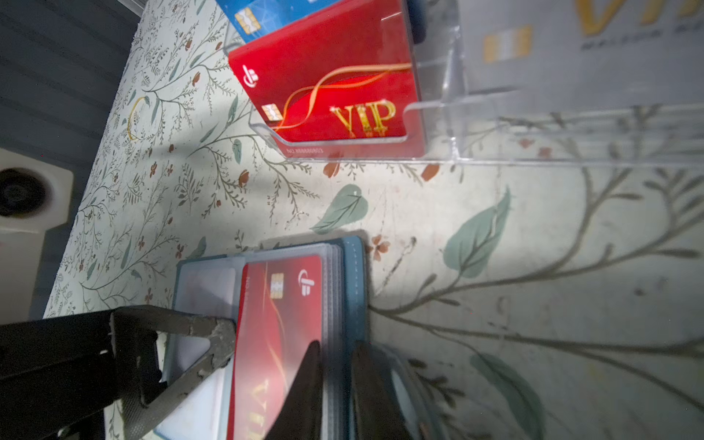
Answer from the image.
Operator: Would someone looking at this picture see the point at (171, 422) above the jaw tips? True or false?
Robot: false
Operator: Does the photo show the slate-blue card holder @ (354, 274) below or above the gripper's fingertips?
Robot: above
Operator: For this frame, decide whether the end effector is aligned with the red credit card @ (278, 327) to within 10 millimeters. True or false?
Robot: false
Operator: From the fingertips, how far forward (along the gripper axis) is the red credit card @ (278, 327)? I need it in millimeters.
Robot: 17 millimeters
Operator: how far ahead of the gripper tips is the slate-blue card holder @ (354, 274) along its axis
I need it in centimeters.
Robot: 2.2 centimeters
